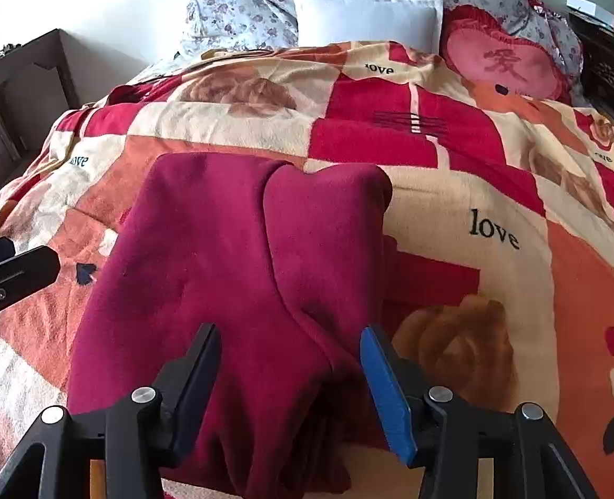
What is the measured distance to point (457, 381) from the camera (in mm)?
194

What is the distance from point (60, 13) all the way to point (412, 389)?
78.84 inches

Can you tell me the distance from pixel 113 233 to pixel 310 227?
0.229 m

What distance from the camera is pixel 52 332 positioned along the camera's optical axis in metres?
0.221

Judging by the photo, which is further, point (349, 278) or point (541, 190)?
point (541, 190)

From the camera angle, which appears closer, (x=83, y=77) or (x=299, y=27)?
(x=299, y=27)

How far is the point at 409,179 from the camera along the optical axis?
283mm

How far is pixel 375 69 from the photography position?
500 mm

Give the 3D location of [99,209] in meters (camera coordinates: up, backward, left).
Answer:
(0.046, -0.313, 0.236)

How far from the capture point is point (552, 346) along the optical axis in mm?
207

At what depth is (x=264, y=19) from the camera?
0.770 meters

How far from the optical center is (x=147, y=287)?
183mm

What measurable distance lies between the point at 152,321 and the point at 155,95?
1.491 feet

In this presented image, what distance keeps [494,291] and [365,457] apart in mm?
162

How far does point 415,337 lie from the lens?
0.730 ft

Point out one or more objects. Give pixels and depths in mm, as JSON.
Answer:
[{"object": "garment", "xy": [231, 276], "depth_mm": 186}]

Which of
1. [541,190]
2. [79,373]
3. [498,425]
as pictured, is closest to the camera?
[498,425]

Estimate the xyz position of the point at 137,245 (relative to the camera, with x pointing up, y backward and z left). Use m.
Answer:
(0.003, -0.200, 0.115)
